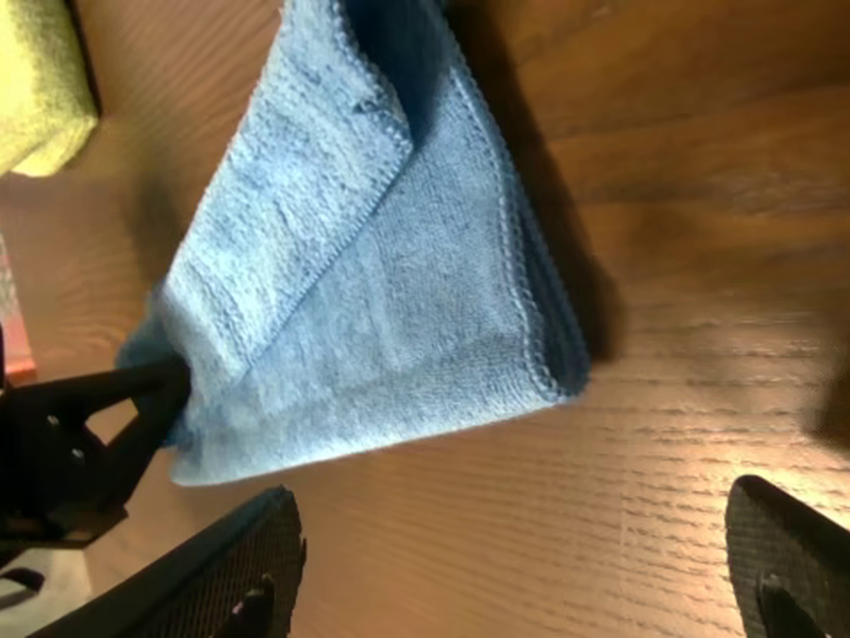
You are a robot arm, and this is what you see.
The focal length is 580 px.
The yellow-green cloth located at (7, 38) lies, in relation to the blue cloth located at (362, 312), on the left side of it in the image.
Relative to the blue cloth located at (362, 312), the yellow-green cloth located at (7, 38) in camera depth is farther.
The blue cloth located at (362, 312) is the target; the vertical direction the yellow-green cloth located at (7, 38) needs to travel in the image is down.
